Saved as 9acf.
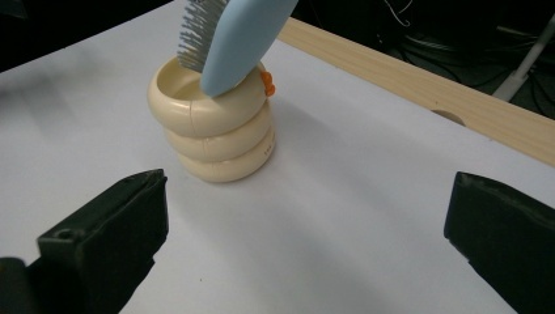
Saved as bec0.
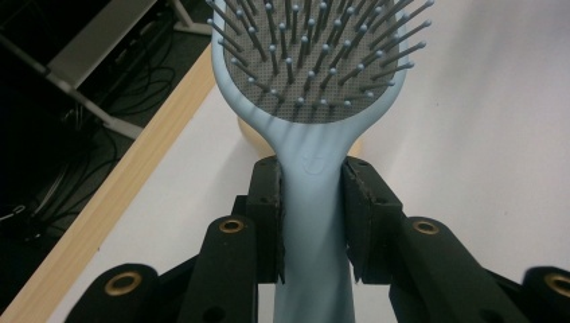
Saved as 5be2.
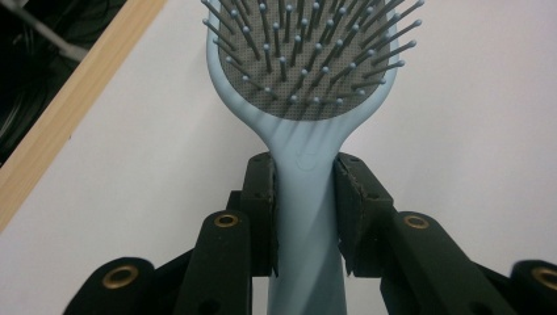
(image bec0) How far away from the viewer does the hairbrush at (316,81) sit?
96 millimeters.
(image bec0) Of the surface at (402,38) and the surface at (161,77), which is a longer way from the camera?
The surface at (161,77).
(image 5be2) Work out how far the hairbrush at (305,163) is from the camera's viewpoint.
97 millimeters.
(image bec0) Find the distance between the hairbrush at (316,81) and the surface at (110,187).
422 millimeters.
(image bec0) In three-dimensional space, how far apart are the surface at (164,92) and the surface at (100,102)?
440 millimeters.
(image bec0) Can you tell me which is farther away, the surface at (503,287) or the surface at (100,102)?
The surface at (100,102).
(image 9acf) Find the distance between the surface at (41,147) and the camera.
344 millimeters.
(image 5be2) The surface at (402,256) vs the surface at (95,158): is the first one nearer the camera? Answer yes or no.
Yes.
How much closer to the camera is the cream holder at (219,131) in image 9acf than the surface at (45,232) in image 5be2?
69 millimeters.
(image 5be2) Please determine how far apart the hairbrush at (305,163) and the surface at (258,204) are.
27 millimeters.
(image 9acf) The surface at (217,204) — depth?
269 millimeters.
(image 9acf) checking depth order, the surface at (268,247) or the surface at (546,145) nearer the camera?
The surface at (268,247).
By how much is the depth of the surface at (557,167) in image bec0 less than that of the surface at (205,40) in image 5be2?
89 millimeters.
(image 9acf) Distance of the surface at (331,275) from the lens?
219 millimeters.
